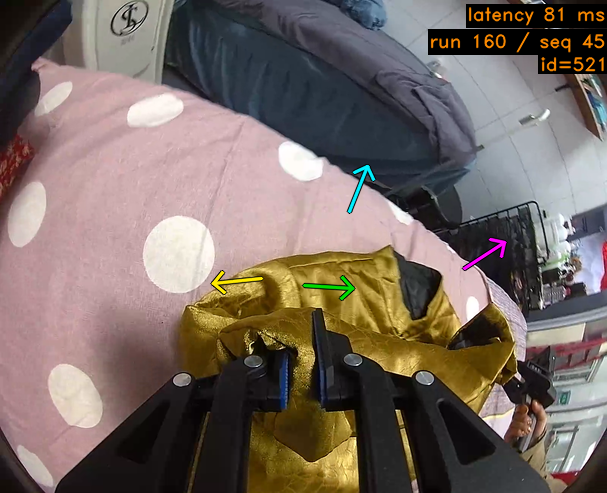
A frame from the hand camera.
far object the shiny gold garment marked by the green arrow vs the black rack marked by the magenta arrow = the black rack
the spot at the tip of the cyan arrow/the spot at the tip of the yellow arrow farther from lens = the spot at the tip of the cyan arrow
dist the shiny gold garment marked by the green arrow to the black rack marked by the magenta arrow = 1173mm
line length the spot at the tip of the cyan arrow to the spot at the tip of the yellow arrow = 782mm
